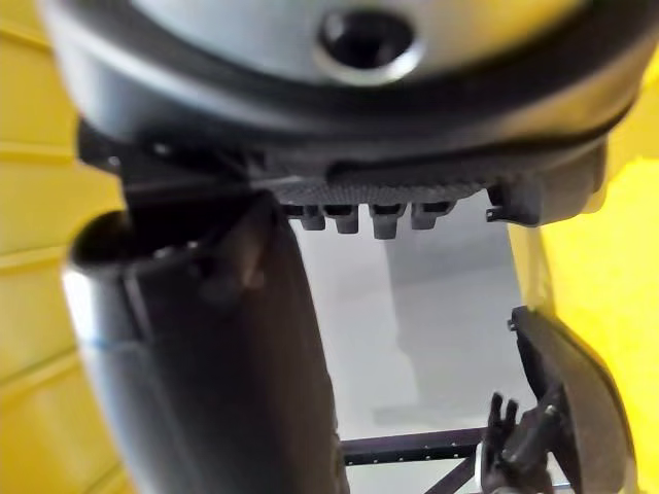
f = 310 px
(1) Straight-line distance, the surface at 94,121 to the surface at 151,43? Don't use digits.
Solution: two centimetres
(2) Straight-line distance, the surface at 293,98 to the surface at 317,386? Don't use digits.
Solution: six centimetres
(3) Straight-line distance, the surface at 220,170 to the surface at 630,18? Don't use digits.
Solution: seven centimetres
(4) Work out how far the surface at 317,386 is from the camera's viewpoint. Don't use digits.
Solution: seven centimetres
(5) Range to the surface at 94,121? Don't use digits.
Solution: five centimetres
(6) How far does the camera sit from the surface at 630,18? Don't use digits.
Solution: five centimetres
